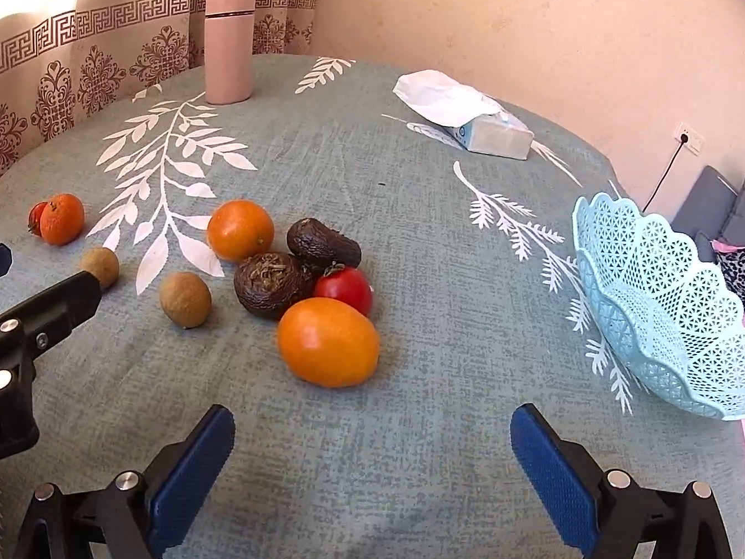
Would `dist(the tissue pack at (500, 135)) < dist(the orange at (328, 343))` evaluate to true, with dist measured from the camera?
no
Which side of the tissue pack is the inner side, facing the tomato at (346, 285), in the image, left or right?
left
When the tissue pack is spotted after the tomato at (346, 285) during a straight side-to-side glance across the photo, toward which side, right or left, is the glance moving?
right
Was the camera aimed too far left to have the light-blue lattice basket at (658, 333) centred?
yes
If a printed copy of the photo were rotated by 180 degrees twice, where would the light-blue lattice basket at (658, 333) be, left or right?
right
